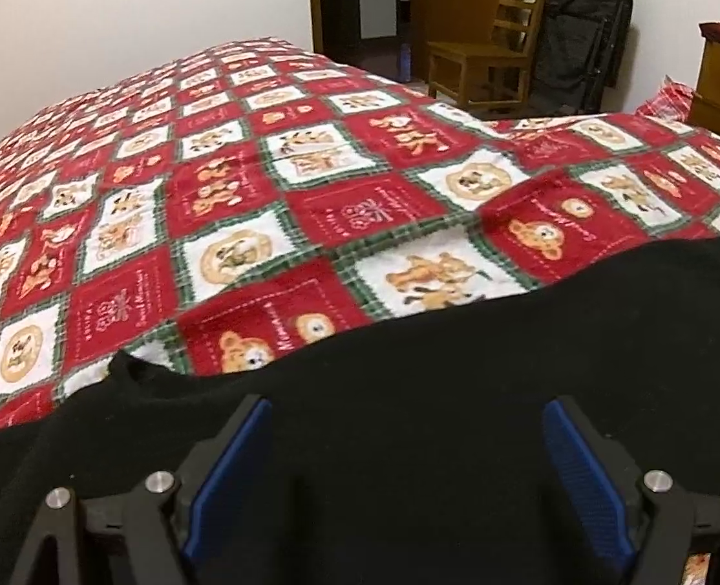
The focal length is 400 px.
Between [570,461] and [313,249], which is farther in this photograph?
[313,249]

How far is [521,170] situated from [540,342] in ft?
0.628

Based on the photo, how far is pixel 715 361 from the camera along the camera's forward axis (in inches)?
4.93

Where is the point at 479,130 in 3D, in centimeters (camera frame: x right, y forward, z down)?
(11.5, 35.6, -16.1)

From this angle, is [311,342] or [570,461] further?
[311,342]

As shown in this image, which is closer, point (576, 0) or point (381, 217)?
point (381, 217)

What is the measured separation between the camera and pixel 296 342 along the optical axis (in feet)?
0.654

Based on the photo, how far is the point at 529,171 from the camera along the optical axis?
292 millimetres

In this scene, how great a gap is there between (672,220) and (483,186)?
0.159 meters

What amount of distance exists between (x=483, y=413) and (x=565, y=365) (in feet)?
0.142

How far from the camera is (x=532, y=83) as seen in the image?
160.9cm

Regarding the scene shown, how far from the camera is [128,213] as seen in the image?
0.322 metres

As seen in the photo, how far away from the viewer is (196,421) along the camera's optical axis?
0.145 metres

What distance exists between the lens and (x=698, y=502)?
0.050 m

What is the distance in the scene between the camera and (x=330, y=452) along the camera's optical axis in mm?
130

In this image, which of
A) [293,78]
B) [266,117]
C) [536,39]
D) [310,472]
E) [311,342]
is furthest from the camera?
[536,39]

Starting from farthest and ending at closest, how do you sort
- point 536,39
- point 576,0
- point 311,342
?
point 536,39
point 576,0
point 311,342

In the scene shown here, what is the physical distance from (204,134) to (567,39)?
65.42 inches

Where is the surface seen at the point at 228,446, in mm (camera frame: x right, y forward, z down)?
(-33, 88, 37)

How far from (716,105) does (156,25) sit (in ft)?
7.720

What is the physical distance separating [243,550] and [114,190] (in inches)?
15.71

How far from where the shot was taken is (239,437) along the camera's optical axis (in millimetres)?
93

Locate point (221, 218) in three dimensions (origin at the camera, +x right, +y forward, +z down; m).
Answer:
(-0.108, 0.289, -0.057)
